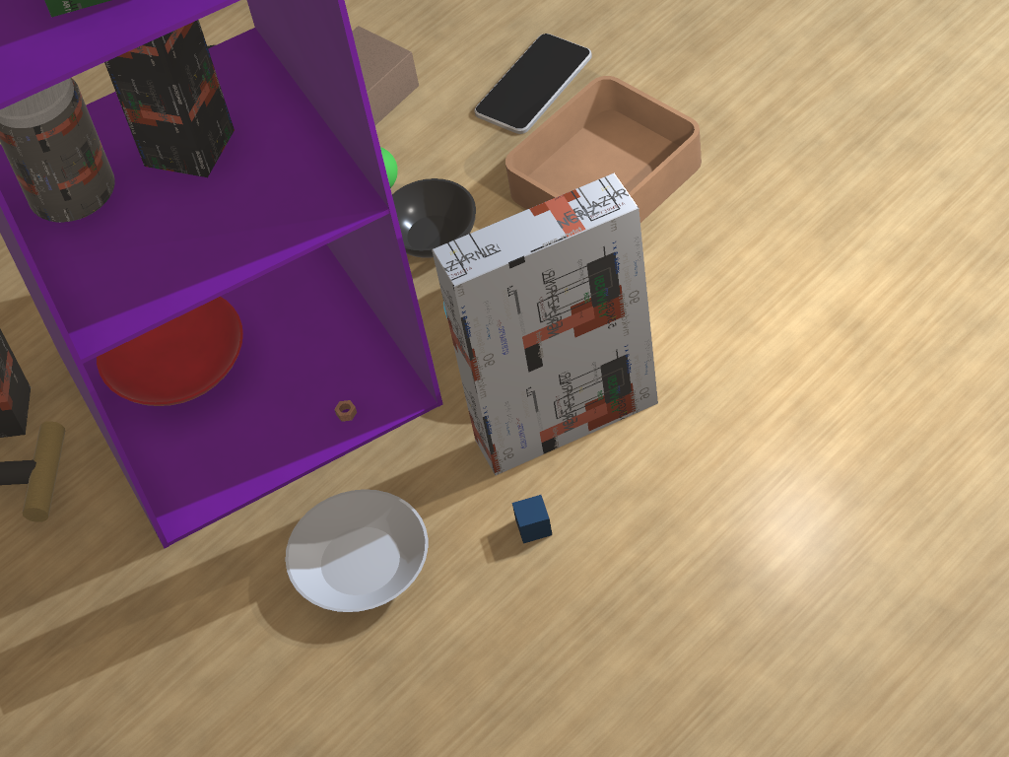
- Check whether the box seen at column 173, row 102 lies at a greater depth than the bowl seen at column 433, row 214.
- no
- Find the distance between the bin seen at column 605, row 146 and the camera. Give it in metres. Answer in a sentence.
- That's 2.25 m.
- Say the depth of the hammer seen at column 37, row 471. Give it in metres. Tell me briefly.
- 2.03 m, roughly.
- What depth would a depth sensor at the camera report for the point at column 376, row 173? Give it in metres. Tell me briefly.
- 1.79 m from the camera.
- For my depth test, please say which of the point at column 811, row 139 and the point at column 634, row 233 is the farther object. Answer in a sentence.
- The point at column 811, row 139 sits farther back.
